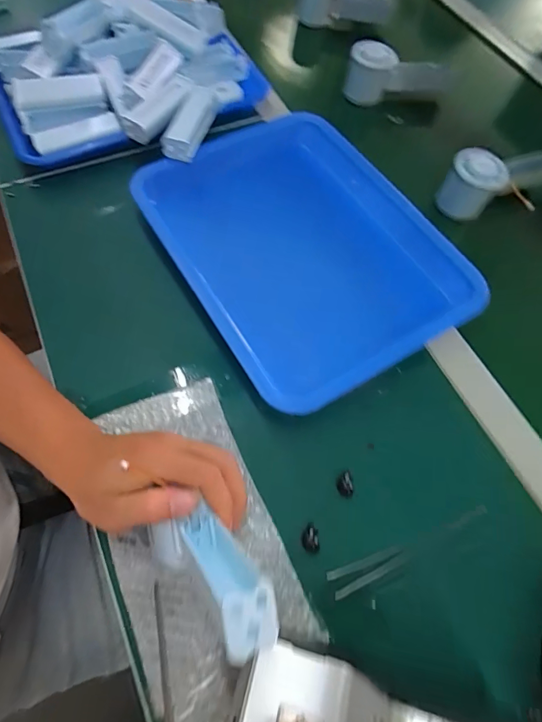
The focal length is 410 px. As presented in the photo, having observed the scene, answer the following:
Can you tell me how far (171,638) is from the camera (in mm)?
304

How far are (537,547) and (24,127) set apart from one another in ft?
2.21

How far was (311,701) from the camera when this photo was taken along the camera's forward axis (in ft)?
0.78

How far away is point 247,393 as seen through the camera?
1.290 ft

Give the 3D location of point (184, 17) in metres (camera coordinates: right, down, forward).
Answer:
(-0.116, -0.458, 0.525)

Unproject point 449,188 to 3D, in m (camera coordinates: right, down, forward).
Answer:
(0.204, -0.202, 0.493)

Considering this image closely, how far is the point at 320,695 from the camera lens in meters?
0.24

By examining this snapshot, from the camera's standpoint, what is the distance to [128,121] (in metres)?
0.46

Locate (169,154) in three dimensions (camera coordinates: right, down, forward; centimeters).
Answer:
(-11.7, -23.8, 45.7)

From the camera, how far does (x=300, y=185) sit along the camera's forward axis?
534 mm

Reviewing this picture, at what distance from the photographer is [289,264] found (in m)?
0.60

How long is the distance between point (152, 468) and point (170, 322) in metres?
0.22

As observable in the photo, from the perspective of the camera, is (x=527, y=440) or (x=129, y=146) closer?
(x=527, y=440)

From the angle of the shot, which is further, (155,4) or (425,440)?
(155,4)

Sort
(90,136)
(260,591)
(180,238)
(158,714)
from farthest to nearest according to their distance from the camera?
(180,238), (90,136), (158,714), (260,591)

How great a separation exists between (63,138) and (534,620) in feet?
2.16

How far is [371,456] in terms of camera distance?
1.246 feet

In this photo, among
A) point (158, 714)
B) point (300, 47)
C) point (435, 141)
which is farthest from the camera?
point (435, 141)

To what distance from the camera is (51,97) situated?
1.565 feet

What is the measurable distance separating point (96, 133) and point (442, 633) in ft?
1.99

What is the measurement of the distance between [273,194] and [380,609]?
1.538ft

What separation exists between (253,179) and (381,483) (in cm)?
39.9

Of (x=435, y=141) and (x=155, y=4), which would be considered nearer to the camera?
(x=155, y=4)
